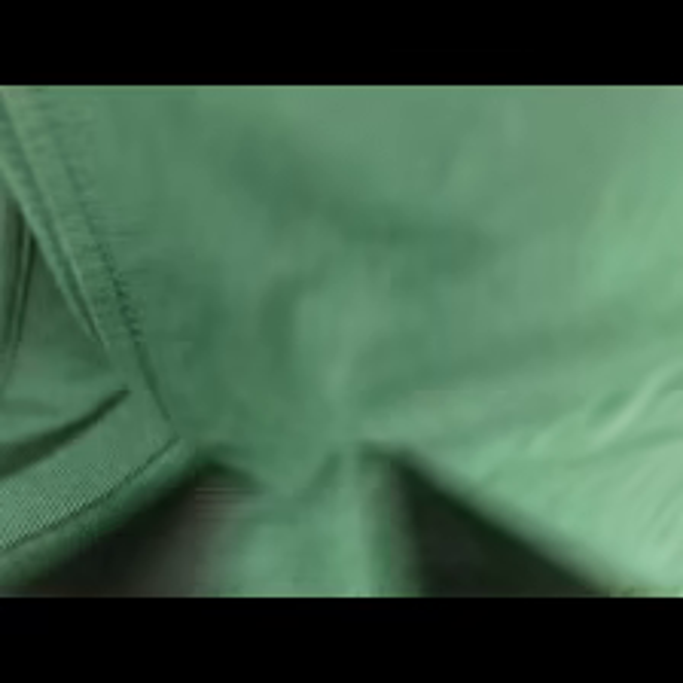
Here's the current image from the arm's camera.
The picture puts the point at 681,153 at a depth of 0.240 meters.
